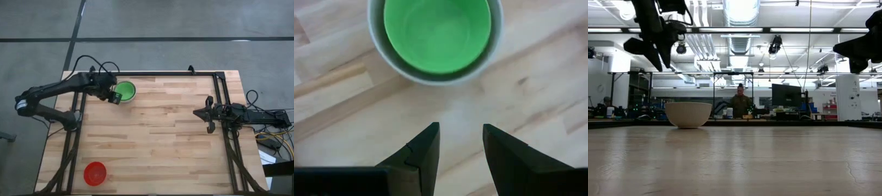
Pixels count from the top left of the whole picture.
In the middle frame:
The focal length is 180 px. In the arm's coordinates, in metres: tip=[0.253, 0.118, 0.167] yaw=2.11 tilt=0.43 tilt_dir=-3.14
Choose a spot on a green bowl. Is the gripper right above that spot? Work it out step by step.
Green bowl: pixel (437, 33)
Going straight down, the gripper lands at: (427, 113)
Error right in the image ~ 0.009 m
Error up in the image ~ 0.114 m
Image right, in the arm's axes = (cos(yaw), sin(yaw)) = (cos(2.11), sin(2.11)) = (-0.513, 0.858)
Image up, in the arm's axes = (-sin(yaw), cos(yaw)) = (-0.858, -0.513)
Move = error right * image right + error up * image up = 0.009 * (-0.513, 0.858) + 0.114 * (-0.858, -0.513) = (-0.102, -0.051) m
Goal = tip + move = (0.253, 0.118) + (-0.102, -0.051) = (0.151, 0.067) m
Length of the move = sqrt((-0.102)**2 + (-0.051)**2) = 0.114 m
Lined up (within 0.02 m)? 0.114 >= 0.02, so no
